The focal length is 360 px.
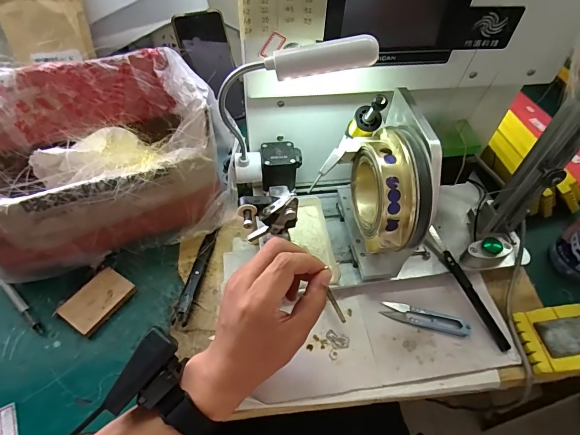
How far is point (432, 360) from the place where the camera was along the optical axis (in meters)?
0.40

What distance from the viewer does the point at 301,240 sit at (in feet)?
1.54

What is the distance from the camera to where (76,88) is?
1.478 feet

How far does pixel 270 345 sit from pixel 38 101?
40.4 centimetres

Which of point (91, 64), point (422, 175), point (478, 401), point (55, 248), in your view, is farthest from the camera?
point (478, 401)

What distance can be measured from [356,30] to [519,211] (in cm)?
37.4

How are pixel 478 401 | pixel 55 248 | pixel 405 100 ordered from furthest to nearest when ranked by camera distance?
pixel 478 401 → pixel 55 248 → pixel 405 100

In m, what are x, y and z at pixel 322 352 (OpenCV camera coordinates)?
(0.037, 0.151, 0.405)

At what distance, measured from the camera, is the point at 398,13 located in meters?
0.58

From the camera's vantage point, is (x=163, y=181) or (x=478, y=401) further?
(x=478, y=401)

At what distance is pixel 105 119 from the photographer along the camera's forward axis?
46.6 cm

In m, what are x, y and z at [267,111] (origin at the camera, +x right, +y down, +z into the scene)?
(-0.027, -0.126, 0.431)

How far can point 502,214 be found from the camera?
1.505ft

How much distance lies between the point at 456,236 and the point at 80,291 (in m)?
0.48

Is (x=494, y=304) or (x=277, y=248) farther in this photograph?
(x=494, y=304)

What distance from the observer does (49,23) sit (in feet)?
1.85

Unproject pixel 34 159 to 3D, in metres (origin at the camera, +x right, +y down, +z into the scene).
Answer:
(-0.316, -0.072, 0.450)

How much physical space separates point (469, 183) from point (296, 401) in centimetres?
39.3

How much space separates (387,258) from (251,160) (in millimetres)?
202

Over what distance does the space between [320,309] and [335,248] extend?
150 mm

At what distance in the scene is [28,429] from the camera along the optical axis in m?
0.35

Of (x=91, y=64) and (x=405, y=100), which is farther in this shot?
(x=91, y=64)

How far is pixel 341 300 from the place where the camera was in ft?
1.45
